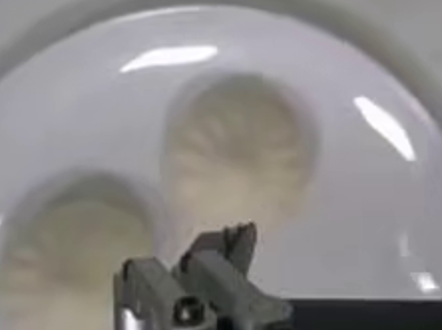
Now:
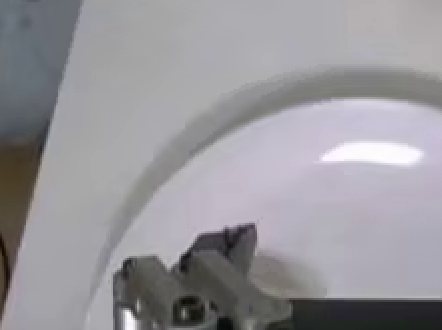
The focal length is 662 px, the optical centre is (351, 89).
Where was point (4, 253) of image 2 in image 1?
out of view
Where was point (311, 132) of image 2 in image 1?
[146, 42]
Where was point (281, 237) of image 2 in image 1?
[117, 157]
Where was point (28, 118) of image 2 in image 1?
out of view
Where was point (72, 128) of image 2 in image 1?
out of view
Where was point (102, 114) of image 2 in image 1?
out of view
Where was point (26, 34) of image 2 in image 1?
out of view
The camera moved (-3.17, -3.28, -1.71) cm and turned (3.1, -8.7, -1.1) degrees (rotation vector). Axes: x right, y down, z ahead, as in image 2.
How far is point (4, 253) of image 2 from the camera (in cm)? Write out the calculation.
Same point in image 1: out of view, so can't triangulate
Estimated depth ≈ 111.4 cm
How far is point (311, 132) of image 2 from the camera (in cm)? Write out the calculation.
Same point in image 1: (146, 42)
Lens distortion: small
Without the rotation = (146, 42) rotated by (-3.1, 8.7, 1.1) degrees = (253, 76)
Shift in x = 253 − 311 = -58 px
Pixels from centre = 253 − 351 = -98 px
Depth = (focal length × move right − pixels from centre × move ahead) ÷ shift = (662 × (-3.17) − (-98) × (-1.71)) ÷ (-58) = (-2098.54 − 167.58) ÷ (-58) = -2266.12 ÷ (-58) = 39.1 cm
